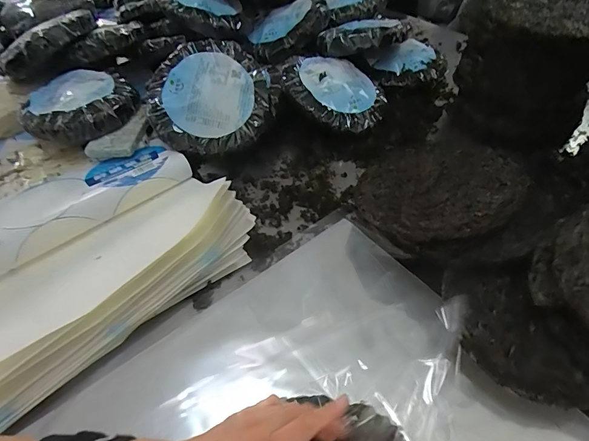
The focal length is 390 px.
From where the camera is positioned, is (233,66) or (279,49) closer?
(233,66)

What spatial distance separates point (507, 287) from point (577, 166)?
32.4 centimetres

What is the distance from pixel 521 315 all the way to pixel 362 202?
220 mm

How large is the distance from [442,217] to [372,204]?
0.088 meters

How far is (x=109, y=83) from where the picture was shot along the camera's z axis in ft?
2.316

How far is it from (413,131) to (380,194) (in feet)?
0.878

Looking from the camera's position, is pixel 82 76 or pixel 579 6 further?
pixel 82 76

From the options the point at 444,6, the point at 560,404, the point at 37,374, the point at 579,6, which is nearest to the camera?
the point at 560,404

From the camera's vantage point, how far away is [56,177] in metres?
0.650

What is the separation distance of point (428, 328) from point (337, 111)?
1.333 feet

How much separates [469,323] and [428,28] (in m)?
0.848

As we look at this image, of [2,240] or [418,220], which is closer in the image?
[418,220]

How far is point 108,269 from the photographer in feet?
1.770

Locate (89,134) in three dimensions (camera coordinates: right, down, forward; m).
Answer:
(-0.339, -0.143, 0.647)

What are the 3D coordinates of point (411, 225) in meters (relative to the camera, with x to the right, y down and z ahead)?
(0.136, 0.005, 0.456)

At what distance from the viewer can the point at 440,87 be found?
0.796 metres

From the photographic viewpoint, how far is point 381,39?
2.394 feet

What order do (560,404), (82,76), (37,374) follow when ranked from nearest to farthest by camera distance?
(560,404)
(37,374)
(82,76)

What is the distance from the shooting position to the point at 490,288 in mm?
435

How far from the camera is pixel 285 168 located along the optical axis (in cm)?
69.3

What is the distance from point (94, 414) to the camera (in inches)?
16.92

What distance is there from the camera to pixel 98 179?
2.023 ft

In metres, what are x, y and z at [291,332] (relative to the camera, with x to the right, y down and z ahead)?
(-0.003, 0.136, 0.473)
